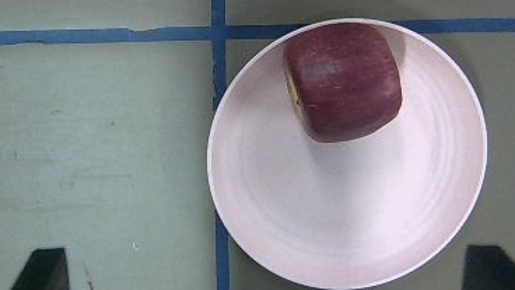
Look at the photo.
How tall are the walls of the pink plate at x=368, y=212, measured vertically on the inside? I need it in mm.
22 millimeters.

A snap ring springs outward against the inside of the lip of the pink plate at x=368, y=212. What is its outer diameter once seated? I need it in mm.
188 millimeters.

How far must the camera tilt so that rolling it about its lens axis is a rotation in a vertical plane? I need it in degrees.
74°.

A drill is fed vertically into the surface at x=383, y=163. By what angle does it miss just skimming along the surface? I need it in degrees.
89°.

